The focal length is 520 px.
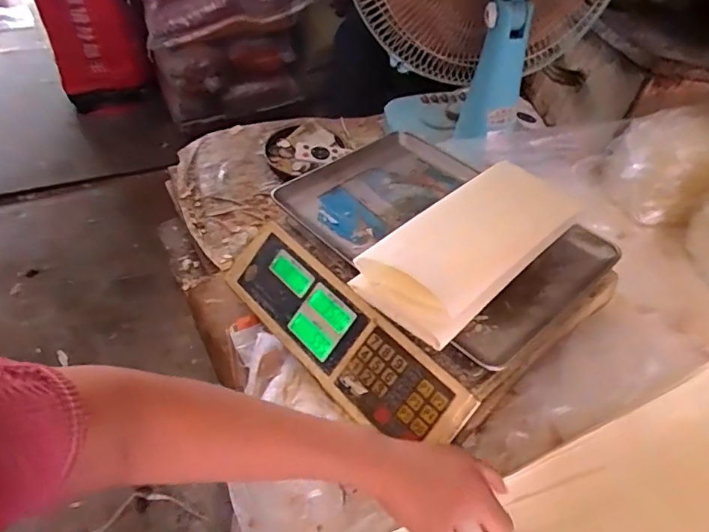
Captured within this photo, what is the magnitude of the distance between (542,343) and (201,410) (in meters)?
0.33

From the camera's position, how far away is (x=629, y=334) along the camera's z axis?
59.2 centimetres

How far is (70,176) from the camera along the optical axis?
1.54m

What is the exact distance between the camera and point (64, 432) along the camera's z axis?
0.955 feet

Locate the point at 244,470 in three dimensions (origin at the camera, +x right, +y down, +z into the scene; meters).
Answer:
(-0.080, 0.148, 0.377)

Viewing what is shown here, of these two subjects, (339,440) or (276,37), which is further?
(276,37)

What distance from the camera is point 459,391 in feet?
1.55

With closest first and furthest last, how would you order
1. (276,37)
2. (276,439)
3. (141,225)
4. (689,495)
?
(276,439) < (689,495) < (141,225) < (276,37)

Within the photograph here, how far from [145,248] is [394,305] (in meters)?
1.02

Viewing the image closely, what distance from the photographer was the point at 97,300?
4.088ft

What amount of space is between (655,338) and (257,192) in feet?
1.88

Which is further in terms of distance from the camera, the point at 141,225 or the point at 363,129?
the point at 141,225

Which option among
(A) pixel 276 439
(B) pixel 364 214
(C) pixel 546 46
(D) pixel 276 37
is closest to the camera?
(A) pixel 276 439

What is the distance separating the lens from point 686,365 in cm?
55.9

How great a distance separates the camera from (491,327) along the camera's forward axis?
49.4 cm

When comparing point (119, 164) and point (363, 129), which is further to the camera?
point (119, 164)

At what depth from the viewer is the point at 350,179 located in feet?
2.14

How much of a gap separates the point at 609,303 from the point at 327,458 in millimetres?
416

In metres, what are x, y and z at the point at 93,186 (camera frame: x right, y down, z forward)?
(-0.766, -0.232, 1.522)

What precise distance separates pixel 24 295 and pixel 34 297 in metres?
0.03

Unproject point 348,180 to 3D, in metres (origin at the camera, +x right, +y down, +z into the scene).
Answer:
(-0.007, -0.107, 0.651)

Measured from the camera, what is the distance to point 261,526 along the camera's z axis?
0.46 metres

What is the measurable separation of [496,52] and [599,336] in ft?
1.31
